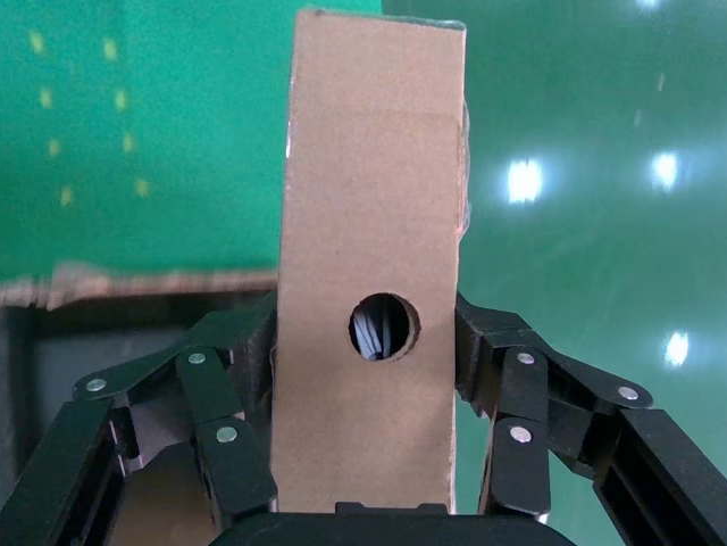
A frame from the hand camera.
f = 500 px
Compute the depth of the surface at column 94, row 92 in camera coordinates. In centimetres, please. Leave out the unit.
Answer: 51.4
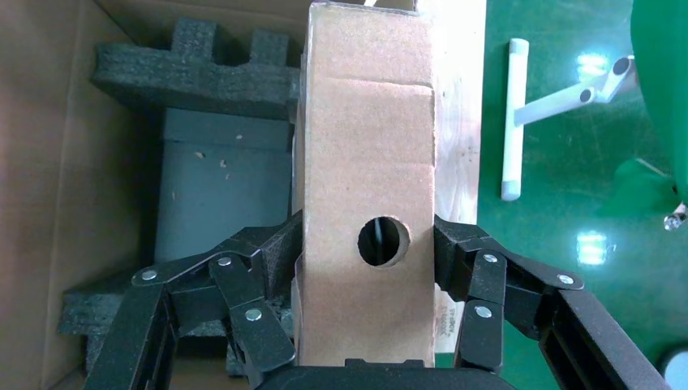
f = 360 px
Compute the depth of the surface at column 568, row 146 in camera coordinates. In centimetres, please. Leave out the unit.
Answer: 118.4
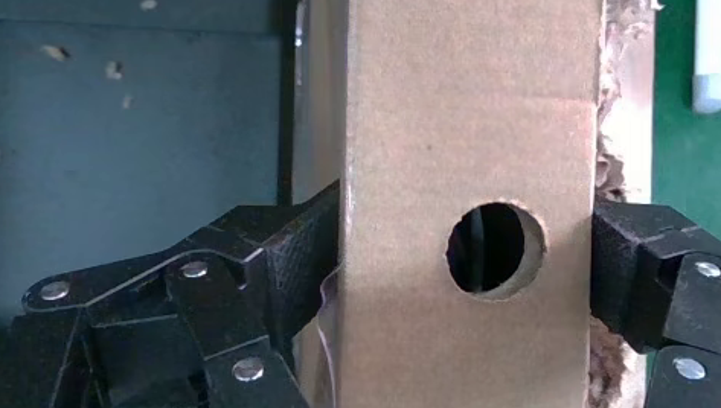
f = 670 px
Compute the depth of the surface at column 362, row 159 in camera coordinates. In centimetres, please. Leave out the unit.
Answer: 12.5
